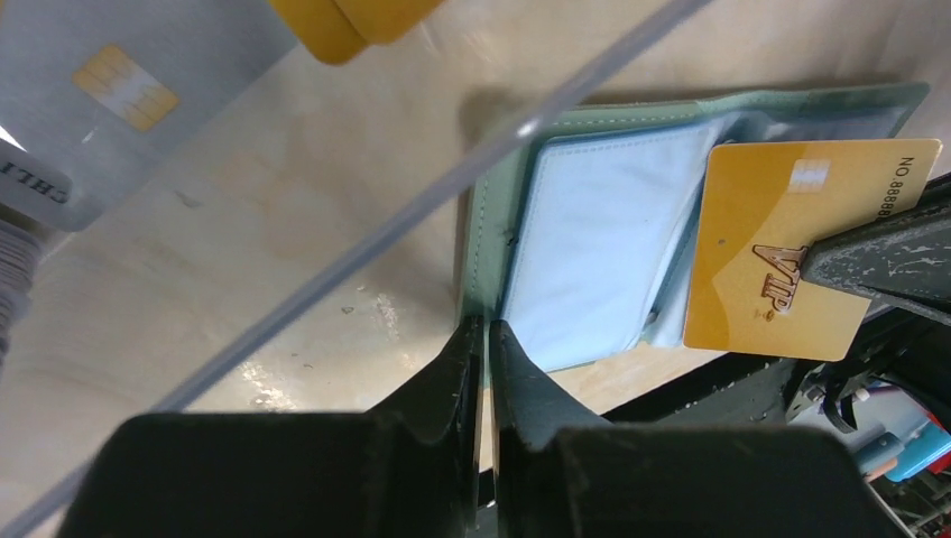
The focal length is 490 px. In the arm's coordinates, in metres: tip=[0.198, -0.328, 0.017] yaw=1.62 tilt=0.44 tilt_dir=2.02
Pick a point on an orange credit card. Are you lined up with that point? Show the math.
Orange credit card: pixel (791, 191)
Where the gripper would land: (476, 319)
Error right in the picture ≈ 0.088 m
Error up in the picture ≈ 0.040 m
Picture right, in the arm's axes = (cos(yaw), sin(yaw)) = (cos(1.62), sin(1.62)) = (-0.049, 0.999)
Picture up, in the arm's axes = (-sin(yaw), cos(yaw)) = (-0.999, -0.049)
Move = error right · picture right + error up · picture up = 0.088 · (-0.049, 0.999) + 0.040 · (-0.999, -0.049) = (-0.044, 0.086) m
New position = tip + move = (0.198, -0.328) + (-0.044, 0.086) = (0.154, -0.242) m
Length of the move = √((-0.044)² + 0.086²) = 0.097 m
Lined up (within 0.02 m)? 0.097 ≥ 0.02, so no
